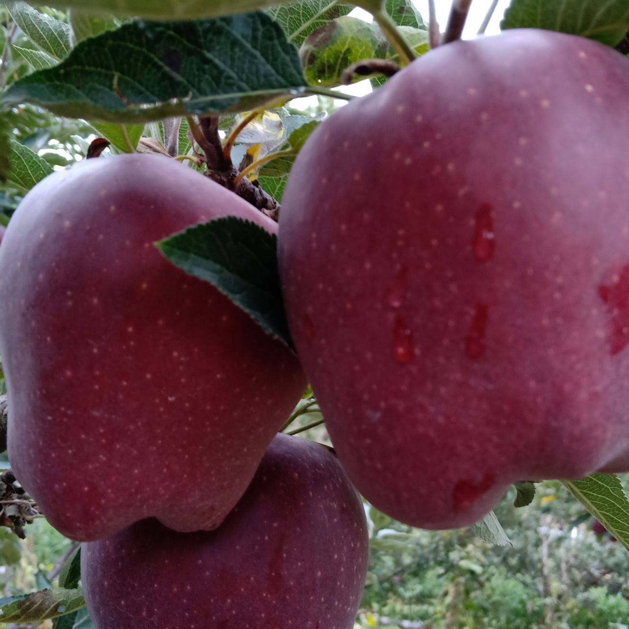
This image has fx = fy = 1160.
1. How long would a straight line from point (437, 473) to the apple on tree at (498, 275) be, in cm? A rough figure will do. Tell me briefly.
The Euclidean distance from point (437, 473) to the apple on tree at (498, 275) measures 4 cm.
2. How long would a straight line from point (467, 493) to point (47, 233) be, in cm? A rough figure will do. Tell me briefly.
The Euclidean distance from point (467, 493) to point (47, 233) measures 11 cm.
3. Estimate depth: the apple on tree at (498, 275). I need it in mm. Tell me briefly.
The apple on tree at (498, 275) has a depth from the camera of 215 mm.
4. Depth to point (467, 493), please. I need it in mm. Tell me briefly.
Seen from the camera, point (467, 493) lies at a depth of 230 mm.
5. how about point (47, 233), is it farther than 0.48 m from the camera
No
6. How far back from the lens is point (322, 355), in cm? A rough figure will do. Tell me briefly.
The depth of point (322, 355) is 23 cm.
